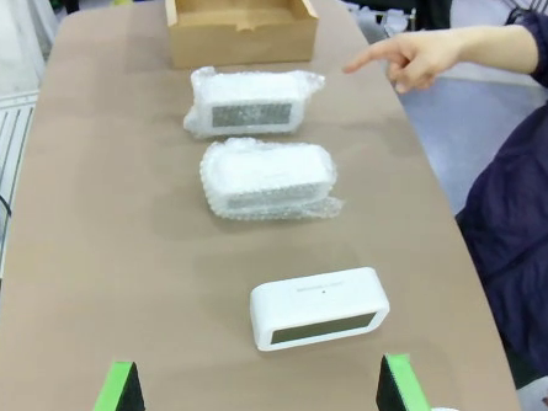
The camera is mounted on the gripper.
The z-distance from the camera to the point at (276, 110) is 61 cm.
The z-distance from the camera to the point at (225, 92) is 58 cm.
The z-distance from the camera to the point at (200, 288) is 50 cm.
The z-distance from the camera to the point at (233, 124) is 63 cm.
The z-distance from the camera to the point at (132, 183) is 58 cm.
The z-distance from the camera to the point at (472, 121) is 212 cm.
